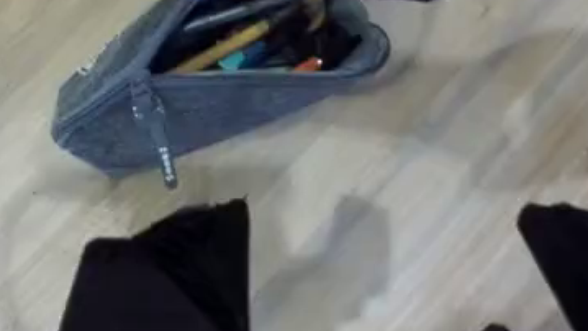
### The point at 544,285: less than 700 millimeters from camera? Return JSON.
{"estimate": true}

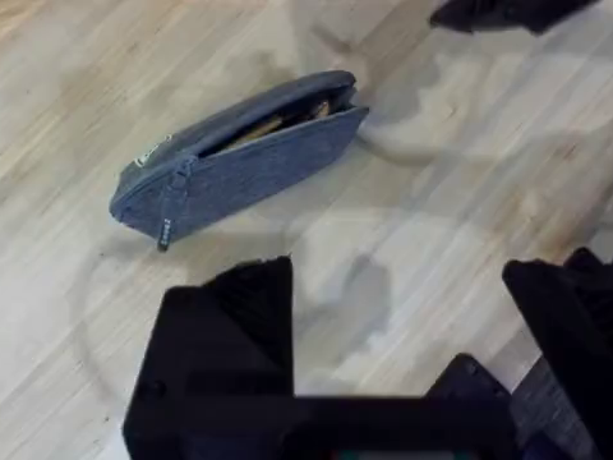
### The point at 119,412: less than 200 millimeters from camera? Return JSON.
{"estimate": false}

